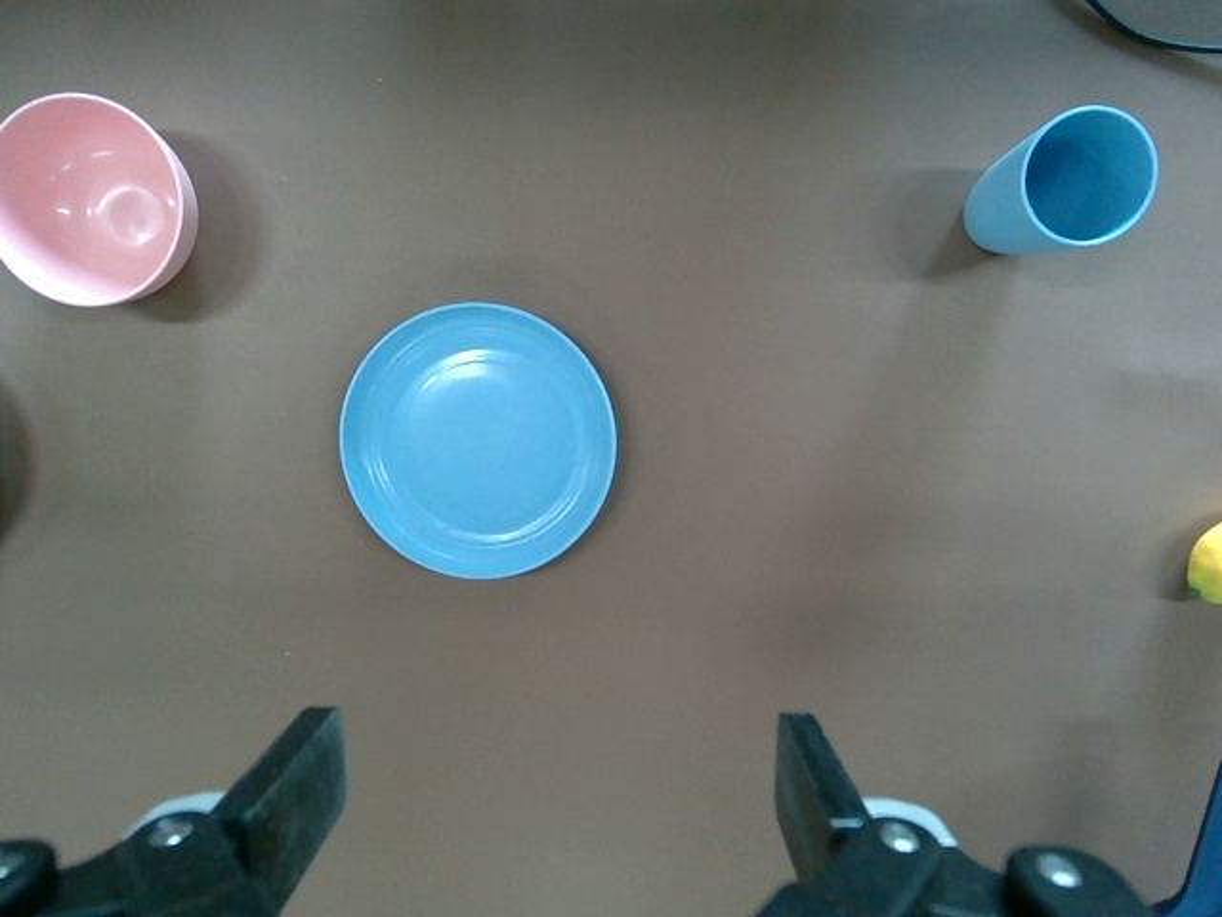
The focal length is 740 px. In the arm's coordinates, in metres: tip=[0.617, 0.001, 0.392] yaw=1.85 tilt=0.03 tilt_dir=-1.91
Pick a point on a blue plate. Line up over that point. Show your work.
Blue plate: at (480, 440)
Spot straight below the gripper: (610, 490)
Gap right in the picture ≈ -0.096 m
Gap up in the picture ≈ 0.038 m
Picture right, in the arm's axes = (cos(yaw), sin(yaw)) = (cos(1.85), sin(1.85)) = (-0.276, 0.961)
Picture up, in the arm's axes = (-sin(yaw), cos(yaw)) = (-0.961, -0.276)
Move = gap right × picture right + gap up × picture up = -0.096 × (-0.276, 0.961) + 0.038 × (-0.961, -0.276) = (-0.010, -0.103) m
New position = tip + move = (0.617, 0.001) + (-0.010, -0.103) = (0.607, -0.102) m
Length of the move = √((-0.010)² + (-0.103)²) = 0.103 m
Lined up before moving (within 0.02 m)? 0.103 ≥ 0.02, so no
